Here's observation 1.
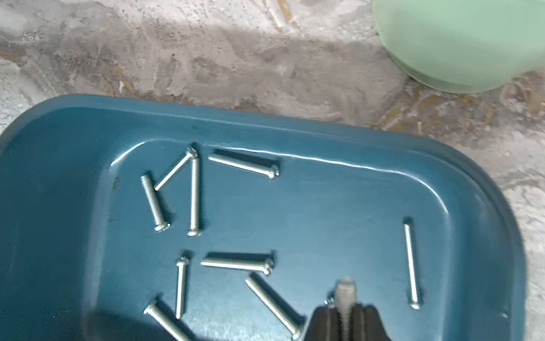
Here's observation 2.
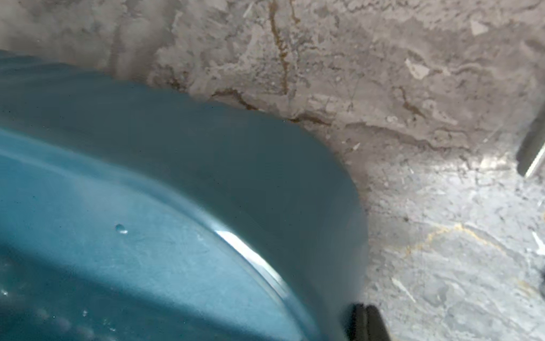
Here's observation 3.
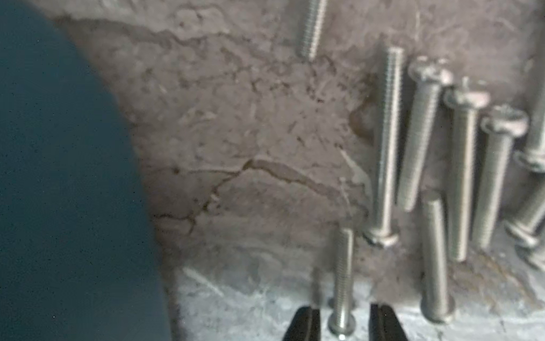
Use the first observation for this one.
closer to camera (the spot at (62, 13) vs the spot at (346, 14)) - The spot at (346, 14)
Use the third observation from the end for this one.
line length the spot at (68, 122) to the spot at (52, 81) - 9.0 centimetres
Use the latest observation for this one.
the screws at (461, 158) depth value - 7.3 centimetres
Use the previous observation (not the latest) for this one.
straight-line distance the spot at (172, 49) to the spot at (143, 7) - 1.6 centimetres
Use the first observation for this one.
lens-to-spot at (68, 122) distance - 20.3 centimetres
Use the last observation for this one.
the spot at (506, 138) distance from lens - 6.8 centimetres
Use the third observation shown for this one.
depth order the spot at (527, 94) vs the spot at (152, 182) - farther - The spot at (152, 182)
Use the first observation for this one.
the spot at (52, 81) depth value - 27.3 centimetres
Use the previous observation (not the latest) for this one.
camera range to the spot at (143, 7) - 13.6 centimetres
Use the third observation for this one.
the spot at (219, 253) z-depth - 10.5 centimetres
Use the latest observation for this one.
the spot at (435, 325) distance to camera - 10.2 centimetres
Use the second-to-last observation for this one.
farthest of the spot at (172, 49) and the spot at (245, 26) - The spot at (172, 49)
